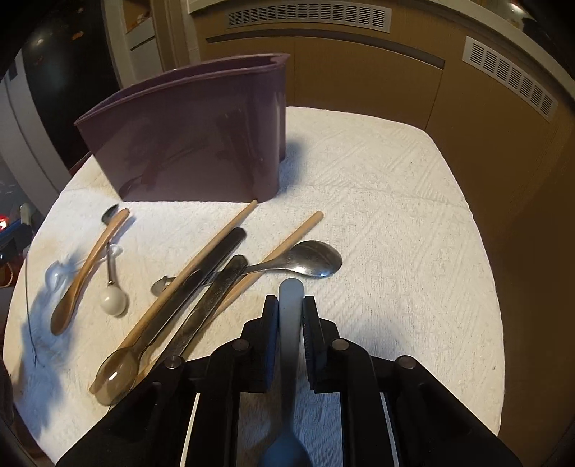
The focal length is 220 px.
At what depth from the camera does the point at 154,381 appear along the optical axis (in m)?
0.054

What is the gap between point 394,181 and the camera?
0.193 m

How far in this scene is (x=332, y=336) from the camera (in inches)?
3.47

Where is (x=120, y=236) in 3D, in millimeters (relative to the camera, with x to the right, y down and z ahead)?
(-157, -6, 164)

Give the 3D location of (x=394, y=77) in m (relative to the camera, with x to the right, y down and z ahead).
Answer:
(0.284, -0.443, 0.416)

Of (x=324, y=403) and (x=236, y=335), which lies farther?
(x=236, y=335)

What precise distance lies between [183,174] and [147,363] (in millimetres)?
142

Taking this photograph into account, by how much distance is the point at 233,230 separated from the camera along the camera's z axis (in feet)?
0.526

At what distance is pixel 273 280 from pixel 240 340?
62 millimetres

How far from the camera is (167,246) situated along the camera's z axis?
157 mm

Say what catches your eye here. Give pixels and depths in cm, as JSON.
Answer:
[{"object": "grey spoon", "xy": [289, 323], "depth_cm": 12.1}]

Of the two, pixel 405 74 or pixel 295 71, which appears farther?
pixel 295 71

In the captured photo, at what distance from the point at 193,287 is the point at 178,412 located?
0.096m

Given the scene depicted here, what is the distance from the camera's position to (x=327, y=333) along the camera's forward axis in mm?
90

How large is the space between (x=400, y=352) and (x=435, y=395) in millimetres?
71

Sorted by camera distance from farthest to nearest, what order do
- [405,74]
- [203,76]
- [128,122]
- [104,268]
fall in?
[405,74] → [104,268] → [128,122] → [203,76]

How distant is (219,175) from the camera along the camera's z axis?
6.20 inches

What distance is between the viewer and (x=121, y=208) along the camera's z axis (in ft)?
0.602
